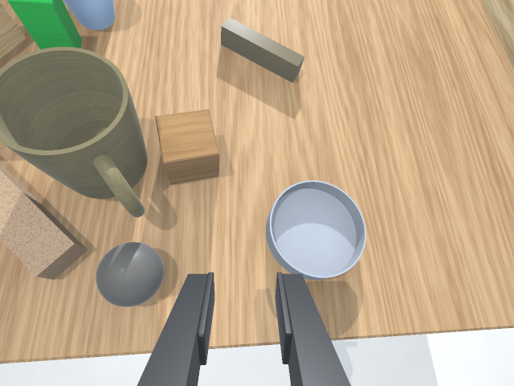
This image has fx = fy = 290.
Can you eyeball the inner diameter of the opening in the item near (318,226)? 77 mm
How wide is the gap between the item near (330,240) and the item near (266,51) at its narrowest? 122 mm
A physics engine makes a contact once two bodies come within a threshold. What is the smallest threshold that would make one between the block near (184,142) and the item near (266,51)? 105 mm
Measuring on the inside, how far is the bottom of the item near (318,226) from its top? 15 mm
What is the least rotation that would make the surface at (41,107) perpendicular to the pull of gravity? 87 degrees
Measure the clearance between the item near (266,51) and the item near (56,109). 138 mm
